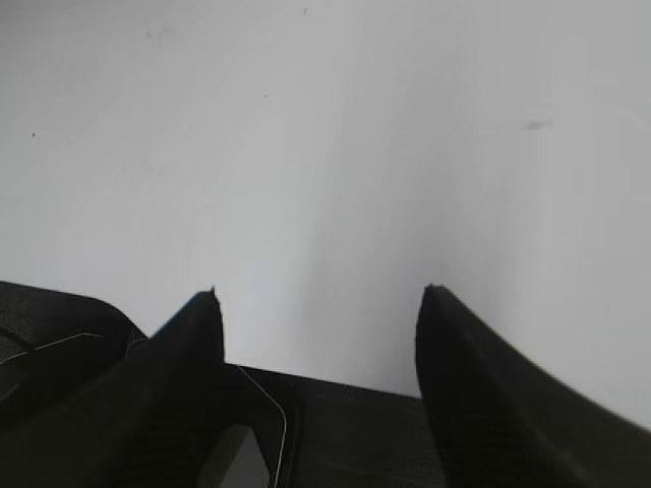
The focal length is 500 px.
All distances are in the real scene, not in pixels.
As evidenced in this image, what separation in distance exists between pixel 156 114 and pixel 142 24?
0.205 feet

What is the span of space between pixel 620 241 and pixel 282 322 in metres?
0.215

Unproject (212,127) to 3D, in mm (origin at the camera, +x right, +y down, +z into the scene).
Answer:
(-75, -63, 324)

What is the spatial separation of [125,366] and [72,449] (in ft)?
0.079

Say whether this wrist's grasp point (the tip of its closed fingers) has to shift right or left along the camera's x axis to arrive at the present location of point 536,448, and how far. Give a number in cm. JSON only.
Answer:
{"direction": "right", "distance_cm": 2.7}

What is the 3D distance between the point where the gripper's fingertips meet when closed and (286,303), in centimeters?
19.1

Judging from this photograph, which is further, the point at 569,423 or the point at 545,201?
the point at 545,201

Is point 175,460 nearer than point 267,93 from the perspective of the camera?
Yes

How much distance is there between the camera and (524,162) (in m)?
0.318

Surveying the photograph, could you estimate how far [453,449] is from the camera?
9.8cm

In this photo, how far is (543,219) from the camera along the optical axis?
313 millimetres

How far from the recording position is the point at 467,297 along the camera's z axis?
30.8 cm

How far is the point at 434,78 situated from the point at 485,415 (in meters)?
0.279

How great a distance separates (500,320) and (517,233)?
0.181 ft

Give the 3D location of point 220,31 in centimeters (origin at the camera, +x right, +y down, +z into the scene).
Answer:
(-7.1, -12.9, 33.2)

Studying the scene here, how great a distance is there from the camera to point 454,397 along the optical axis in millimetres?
96

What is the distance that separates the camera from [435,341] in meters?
0.106

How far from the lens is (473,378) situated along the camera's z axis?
3.39 inches

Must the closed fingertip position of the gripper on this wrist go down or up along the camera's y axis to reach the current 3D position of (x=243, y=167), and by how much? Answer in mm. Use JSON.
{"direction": "up", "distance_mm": 63}

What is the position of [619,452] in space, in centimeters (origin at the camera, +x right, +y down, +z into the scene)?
(3.5, 2.7, 6.0)

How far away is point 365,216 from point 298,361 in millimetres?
99

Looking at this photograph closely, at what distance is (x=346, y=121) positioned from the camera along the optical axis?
0.323m

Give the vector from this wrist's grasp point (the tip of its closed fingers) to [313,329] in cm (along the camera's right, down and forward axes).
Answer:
(-0.7, 3.9, 18.5)

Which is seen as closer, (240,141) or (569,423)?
(569,423)

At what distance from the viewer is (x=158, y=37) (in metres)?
0.332
